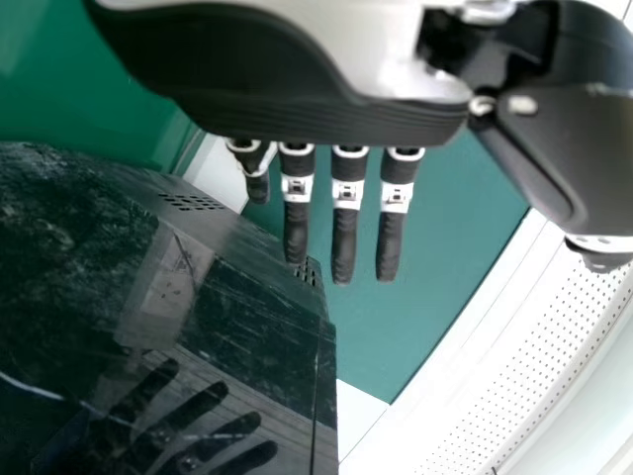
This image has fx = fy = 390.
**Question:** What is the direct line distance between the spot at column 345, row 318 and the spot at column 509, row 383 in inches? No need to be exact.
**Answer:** 15 in.

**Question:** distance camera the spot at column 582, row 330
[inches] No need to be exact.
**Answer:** 28 in.

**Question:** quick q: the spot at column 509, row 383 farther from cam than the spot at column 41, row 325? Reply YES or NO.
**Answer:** YES.

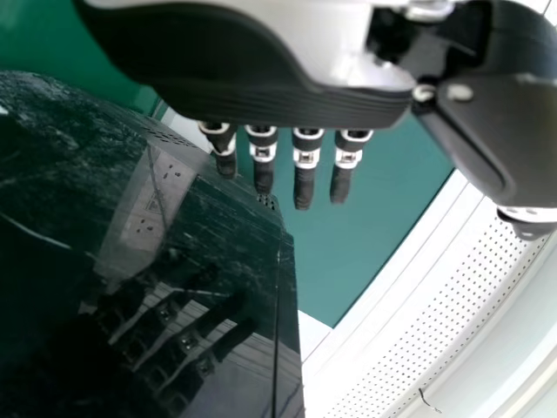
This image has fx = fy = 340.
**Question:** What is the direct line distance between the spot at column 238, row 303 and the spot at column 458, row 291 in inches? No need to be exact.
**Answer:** 30 in.

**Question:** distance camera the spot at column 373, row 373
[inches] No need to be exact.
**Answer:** 31 in.

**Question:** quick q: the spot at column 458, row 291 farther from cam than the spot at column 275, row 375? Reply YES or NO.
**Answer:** YES.

